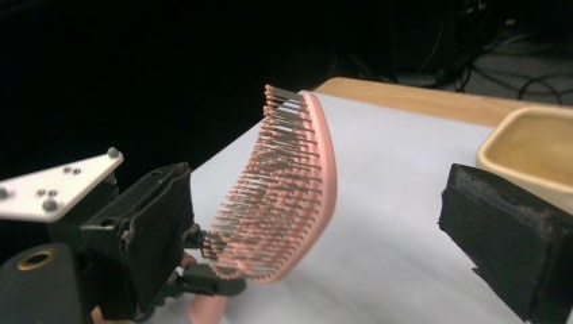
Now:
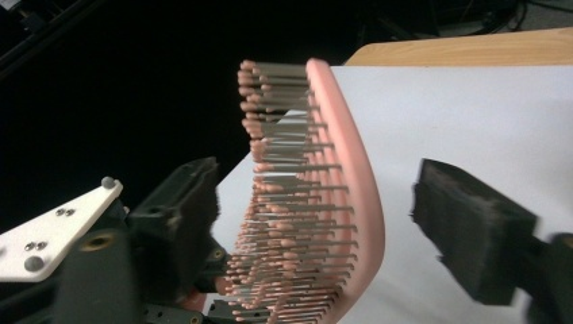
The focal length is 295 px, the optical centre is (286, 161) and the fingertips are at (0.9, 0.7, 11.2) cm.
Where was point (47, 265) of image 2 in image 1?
[60, 209]
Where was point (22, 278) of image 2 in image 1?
[36, 216]
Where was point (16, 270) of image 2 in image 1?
[30, 210]
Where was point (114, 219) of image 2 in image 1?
[110, 186]
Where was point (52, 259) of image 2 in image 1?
[63, 205]
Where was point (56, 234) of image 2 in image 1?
[64, 187]
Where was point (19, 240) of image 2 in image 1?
[29, 187]
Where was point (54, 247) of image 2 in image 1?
[64, 197]
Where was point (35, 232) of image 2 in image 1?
[45, 183]
